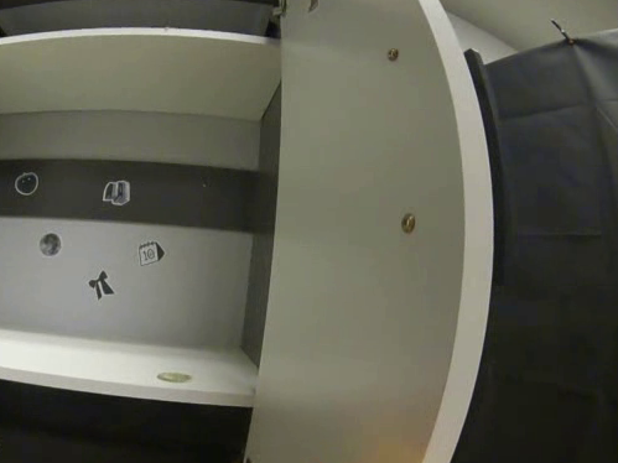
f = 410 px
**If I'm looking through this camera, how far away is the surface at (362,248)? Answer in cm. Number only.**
20.7

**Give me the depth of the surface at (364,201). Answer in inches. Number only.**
8.3

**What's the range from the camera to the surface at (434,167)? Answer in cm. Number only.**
15.5

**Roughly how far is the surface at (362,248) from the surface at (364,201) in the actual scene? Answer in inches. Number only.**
1.1

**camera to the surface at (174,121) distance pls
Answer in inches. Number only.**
24.7

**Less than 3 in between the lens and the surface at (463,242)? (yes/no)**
No

